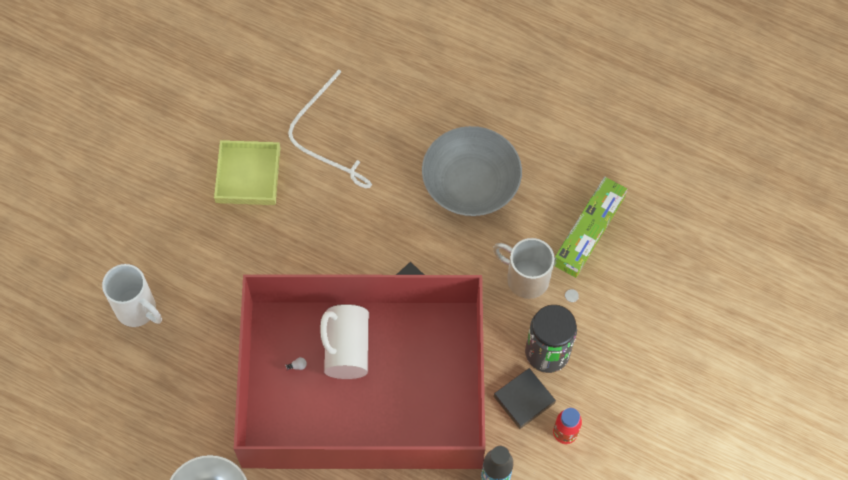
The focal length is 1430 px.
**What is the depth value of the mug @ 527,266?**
253 centimetres

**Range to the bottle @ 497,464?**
224 centimetres

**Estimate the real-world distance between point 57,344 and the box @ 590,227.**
95 centimetres

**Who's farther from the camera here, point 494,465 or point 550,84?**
point 550,84

